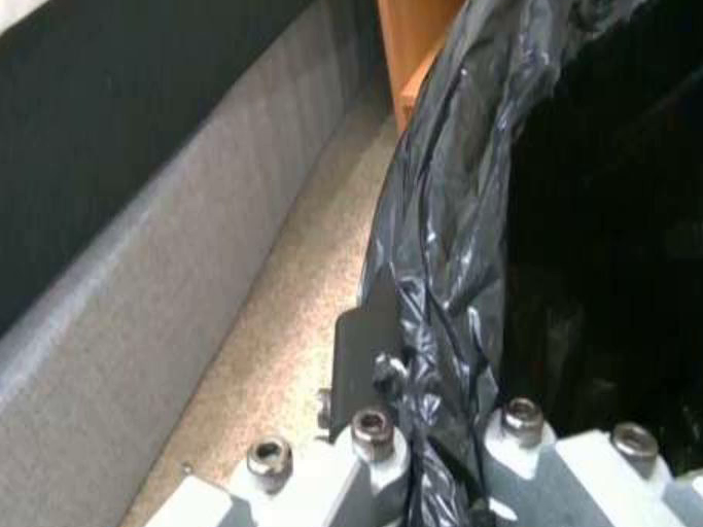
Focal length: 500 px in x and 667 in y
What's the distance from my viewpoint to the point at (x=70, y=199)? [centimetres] about 39.6 cm
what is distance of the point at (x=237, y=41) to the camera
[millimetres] about 518 mm
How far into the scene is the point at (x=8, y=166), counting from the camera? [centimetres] about 35.1 cm
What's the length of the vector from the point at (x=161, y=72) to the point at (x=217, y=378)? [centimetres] about 26.1 cm
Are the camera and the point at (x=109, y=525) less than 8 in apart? no
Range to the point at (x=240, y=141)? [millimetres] about 579 mm
